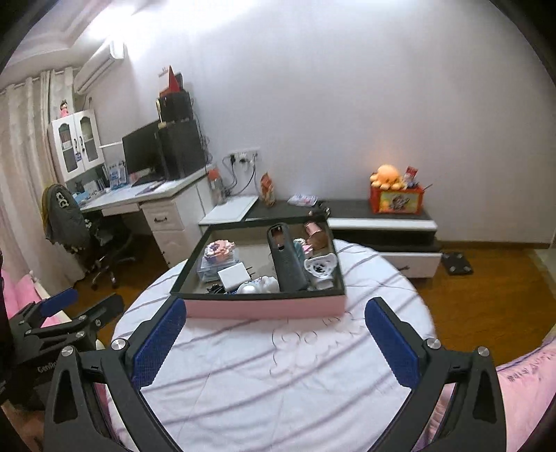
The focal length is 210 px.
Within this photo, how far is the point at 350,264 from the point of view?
40.2 centimetres

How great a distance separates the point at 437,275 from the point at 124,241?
2.670m

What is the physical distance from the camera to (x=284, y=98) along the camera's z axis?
3.769 feet

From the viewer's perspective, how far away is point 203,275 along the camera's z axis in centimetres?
40.4

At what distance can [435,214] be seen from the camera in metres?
1.276

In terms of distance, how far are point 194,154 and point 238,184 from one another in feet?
1.310

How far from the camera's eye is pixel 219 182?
1.466 metres

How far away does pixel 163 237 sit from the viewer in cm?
128.1

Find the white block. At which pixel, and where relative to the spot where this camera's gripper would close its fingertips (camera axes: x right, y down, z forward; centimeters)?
(234, 276), offset (-7.2, 3.1, 24.3)

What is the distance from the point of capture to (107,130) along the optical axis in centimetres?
153.4

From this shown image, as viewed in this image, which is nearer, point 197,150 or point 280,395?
point 280,395

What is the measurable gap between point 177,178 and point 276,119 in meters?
0.747

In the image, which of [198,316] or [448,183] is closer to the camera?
[198,316]

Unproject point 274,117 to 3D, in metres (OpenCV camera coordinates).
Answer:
(-0.001, -0.783, 1.237)

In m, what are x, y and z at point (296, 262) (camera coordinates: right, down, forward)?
(0.036, 0.040, 0.349)

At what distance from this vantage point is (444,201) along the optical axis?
1204 millimetres

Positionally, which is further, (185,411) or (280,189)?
(280,189)

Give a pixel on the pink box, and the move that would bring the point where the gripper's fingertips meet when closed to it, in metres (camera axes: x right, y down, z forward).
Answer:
(264, 309), offset (-0.016, 0.072, 0.183)

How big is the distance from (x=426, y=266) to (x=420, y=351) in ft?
4.346
